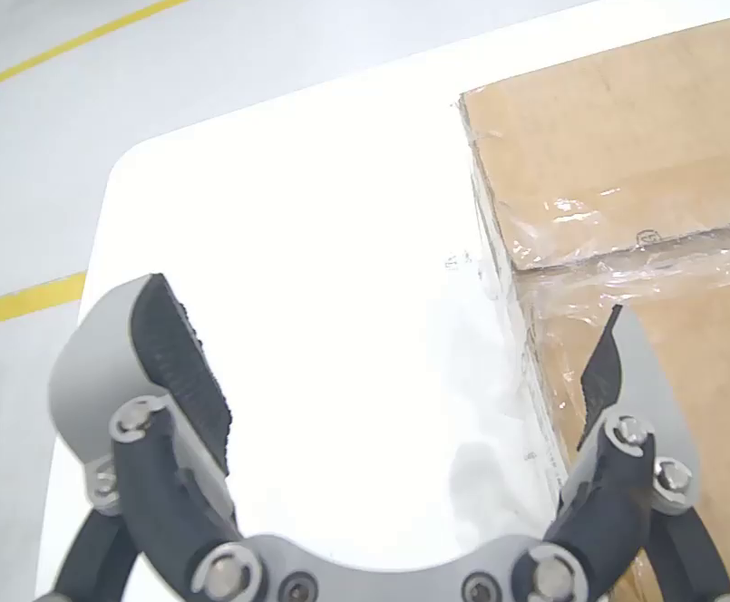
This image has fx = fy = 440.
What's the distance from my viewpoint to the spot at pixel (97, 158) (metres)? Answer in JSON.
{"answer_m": 1.60}
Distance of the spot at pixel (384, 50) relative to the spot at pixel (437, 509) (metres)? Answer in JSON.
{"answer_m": 1.47}
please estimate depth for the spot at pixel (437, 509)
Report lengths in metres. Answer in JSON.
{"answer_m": 0.31}
